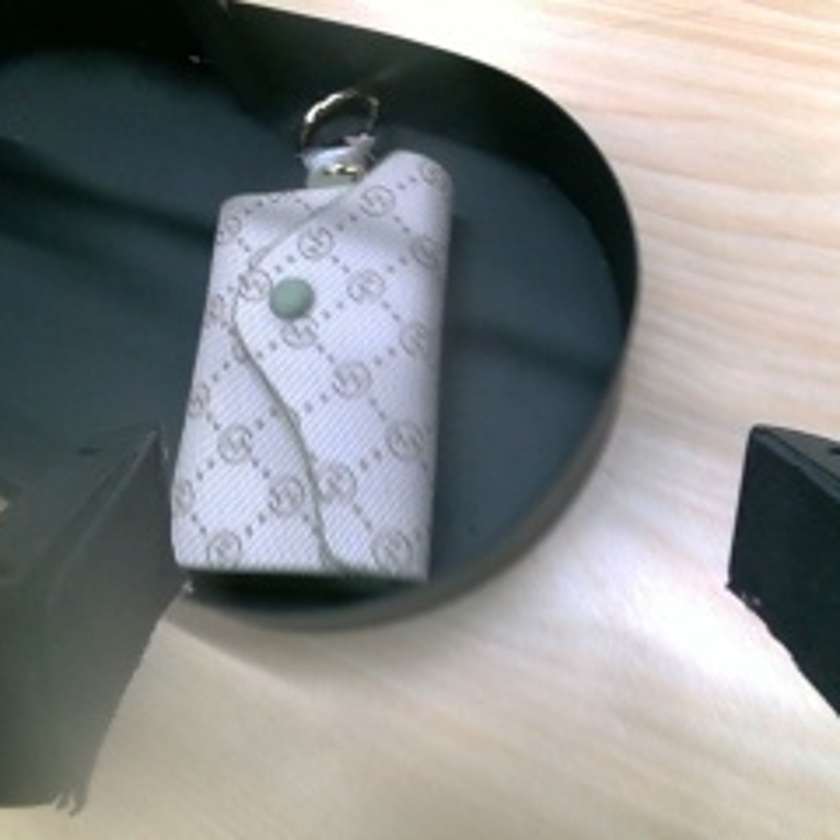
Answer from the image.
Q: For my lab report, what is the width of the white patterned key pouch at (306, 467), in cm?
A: It measures about 5.8 cm.
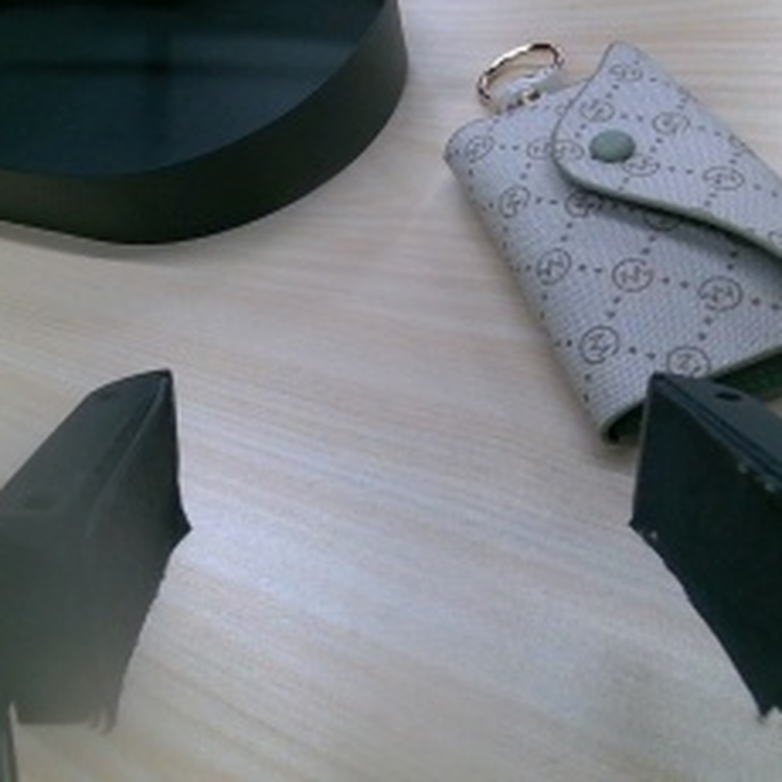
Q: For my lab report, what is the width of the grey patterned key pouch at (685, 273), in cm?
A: It measures about 6.0 cm.
